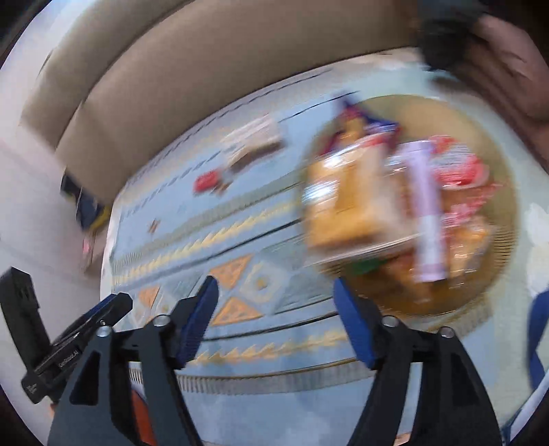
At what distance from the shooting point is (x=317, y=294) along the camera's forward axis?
248 millimetres

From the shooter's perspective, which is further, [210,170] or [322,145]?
[210,170]

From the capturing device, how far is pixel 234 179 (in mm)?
383

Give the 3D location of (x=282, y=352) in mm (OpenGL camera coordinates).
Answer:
(11, -159, -233)

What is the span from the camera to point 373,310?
0.081 meters

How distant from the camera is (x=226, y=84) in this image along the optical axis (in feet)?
1.426

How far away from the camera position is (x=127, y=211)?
0.539 m

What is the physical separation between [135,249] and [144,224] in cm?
6.7

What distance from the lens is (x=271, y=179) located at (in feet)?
1.139

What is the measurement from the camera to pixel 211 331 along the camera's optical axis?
285 mm

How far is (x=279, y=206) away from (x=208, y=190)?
0.541 feet

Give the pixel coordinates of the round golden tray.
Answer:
(473, 284)

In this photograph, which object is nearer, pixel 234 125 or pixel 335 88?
pixel 335 88

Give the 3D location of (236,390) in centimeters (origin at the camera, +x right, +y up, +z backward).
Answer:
(-5.3, -23.1, -22.9)

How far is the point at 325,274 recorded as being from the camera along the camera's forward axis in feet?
0.831

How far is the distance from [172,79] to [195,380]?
0.646 meters

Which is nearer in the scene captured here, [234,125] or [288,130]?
[288,130]

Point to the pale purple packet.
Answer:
[425,209]

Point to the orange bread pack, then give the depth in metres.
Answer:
[346, 202], 0.187 metres

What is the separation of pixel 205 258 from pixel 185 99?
16.29 inches
